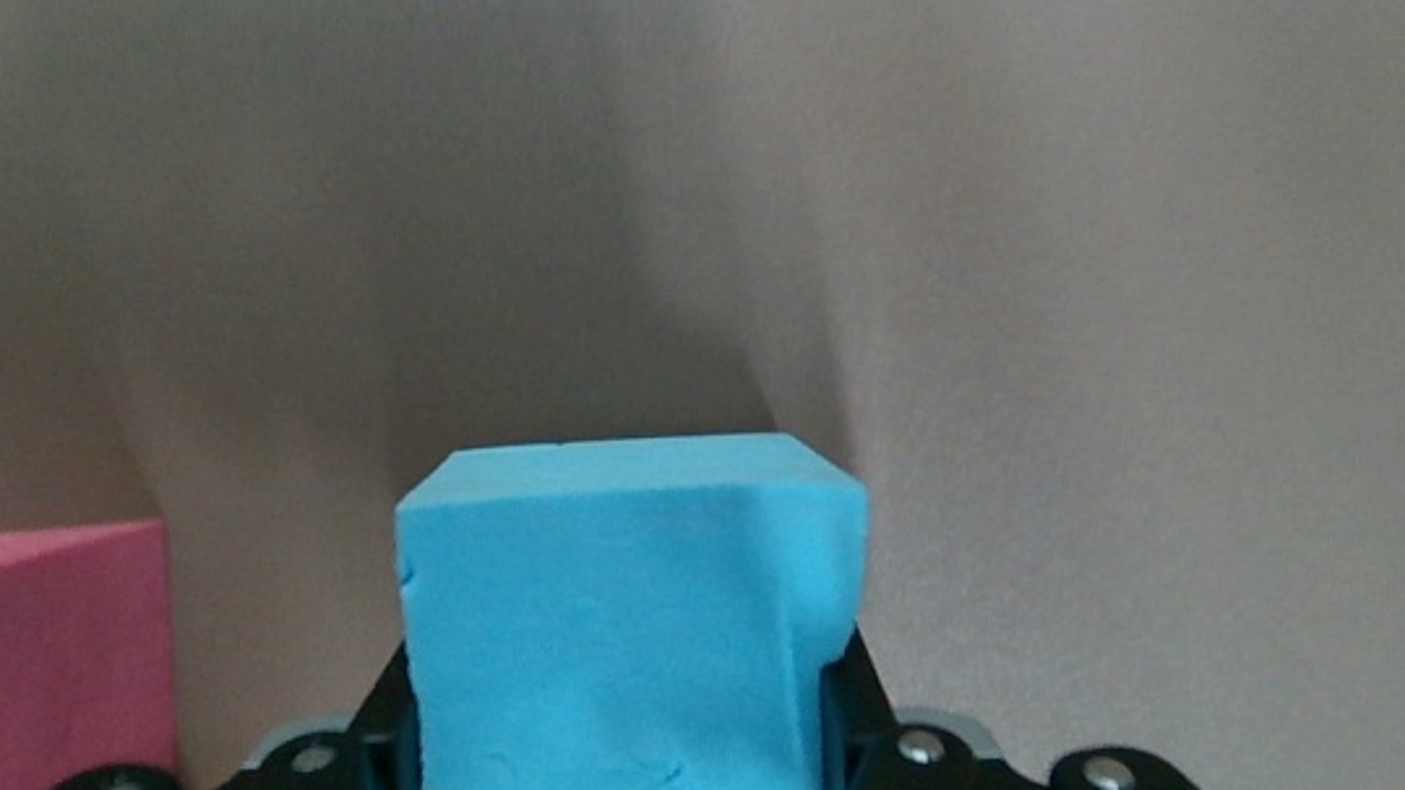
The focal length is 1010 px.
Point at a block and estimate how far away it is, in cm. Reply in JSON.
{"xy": [632, 608], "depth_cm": 12.9}
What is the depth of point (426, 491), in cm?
13.4
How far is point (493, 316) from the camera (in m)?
0.200
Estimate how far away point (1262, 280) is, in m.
0.203
